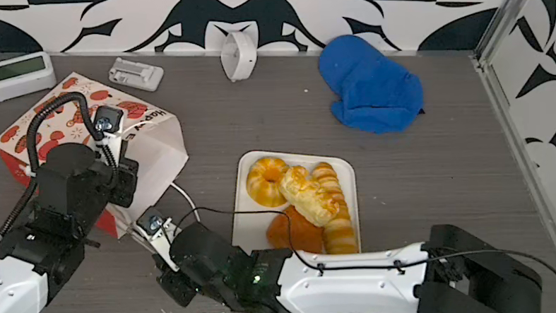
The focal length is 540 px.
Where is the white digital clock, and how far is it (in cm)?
(8, 78), 112.7 cm
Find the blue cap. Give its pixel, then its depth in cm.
(375, 92), 114.0 cm
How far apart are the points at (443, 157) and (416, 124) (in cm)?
9.1
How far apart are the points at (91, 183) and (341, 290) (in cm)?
30.6
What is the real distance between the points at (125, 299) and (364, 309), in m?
0.450
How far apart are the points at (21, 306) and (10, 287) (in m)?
0.024
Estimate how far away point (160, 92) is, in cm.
117.3
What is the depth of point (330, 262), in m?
0.579
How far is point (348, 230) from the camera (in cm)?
93.7
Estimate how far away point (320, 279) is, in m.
0.574
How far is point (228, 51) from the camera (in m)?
1.186
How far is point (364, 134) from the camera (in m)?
1.094
